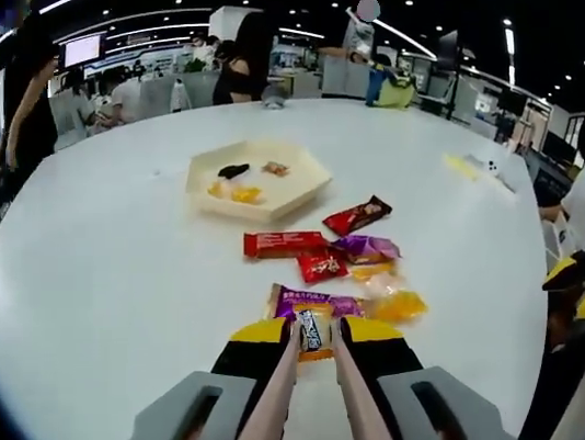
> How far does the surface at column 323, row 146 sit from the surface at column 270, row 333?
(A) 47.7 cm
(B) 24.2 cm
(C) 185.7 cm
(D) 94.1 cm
A
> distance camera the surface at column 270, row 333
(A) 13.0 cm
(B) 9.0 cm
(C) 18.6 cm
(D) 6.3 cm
B
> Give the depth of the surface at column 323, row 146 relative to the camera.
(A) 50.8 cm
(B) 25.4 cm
A
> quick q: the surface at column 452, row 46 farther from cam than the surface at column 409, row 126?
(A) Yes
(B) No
A
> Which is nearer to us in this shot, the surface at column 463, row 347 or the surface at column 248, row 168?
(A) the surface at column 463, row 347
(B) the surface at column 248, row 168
A
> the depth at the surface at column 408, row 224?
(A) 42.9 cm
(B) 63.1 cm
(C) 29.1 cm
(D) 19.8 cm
C
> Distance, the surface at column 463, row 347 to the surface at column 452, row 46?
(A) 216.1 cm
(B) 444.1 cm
A
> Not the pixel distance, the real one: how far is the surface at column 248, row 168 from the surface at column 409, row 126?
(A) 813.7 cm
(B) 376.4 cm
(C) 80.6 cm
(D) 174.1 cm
C
